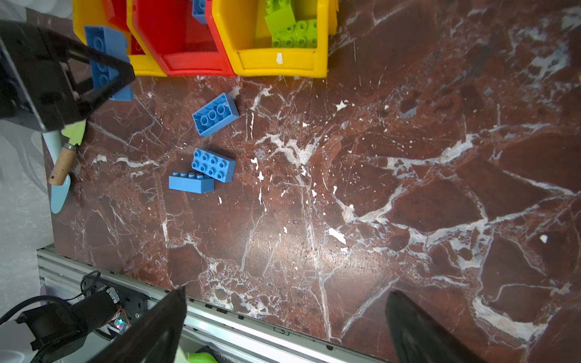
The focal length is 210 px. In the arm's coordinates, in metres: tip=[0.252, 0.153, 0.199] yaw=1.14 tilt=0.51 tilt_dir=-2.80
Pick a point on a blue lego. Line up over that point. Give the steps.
Blue lego: pixel (186, 182)
Spot straight below the gripper: (333, 207)
Error right in the picture ≈ -0.216 m
Error up in the picture ≈ 0.029 m
Picture right, in the arm's axes = (cos(yaw), sin(yaw)) = (cos(1.14), sin(1.14)) = (0.418, 0.909)
Picture up, in the arm's axes = (-sin(yaw), cos(yaw)) = (-0.909, 0.418)
Move = error right × picture right + error up × picture up = -0.216 × (0.418, 0.909) + 0.029 × (-0.909, 0.418) = (-0.117, -0.184) m
Goal = tip + move = (0.252, 0.153) + (-0.117, -0.184) = (0.135, -0.031) m
Distance to move = √((-0.117)² + (-0.184)²) = 0.218 m
Already lined up (within 0.02 m)? 0.218 ≥ 0.02, so no
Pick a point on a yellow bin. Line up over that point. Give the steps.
Yellow bin: pixel (239, 15)
Spot straight below the gripper: (333, 207)
Error right in the picture ≈ -0.107 m
Error up in the picture ≈ 0.219 m
Picture right, in the arm's axes = (cos(yaw), sin(yaw)) = (cos(1.14), sin(1.14)) = (0.418, 0.909)
Picture up, in the arm's axes = (-sin(yaw), cos(yaw)) = (-0.909, 0.418)
Move = error right × picture right + error up × picture up = -0.107 × (0.418, 0.909) + 0.219 × (-0.909, 0.418) = (-0.244, -0.006) m
Goal = tip + move = (0.252, 0.153) + (-0.244, -0.006) = (0.008, 0.147) m
Distance to move = √((-0.244)² + (-0.006)²) = 0.244 m
Already lined up (within 0.02 m)? 0.244 ≥ 0.02, so no
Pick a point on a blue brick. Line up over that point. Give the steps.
Blue brick: pixel (218, 112)
Spot straight below the gripper: (333, 207)
Error right in the picture ≈ -0.160 m
Error up in the picture ≈ 0.123 m
Picture right, in the arm's axes = (cos(yaw), sin(yaw)) = (cos(1.14), sin(1.14)) = (0.418, 0.909)
Picture up, in the arm's axes = (-sin(yaw), cos(yaw)) = (-0.909, 0.418)
Move = error right × picture right + error up × picture up = -0.160 × (0.418, 0.909) + 0.123 × (-0.909, 0.418) = (-0.179, -0.094) m
Goal = tip + move = (0.252, 0.153) + (-0.179, -0.094) = (0.073, 0.059) m
Distance to move = √((-0.179)² + (-0.094)²) = 0.202 m
Already lined up (within 0.02 m)? 0.202 ≥ 0.02, so no
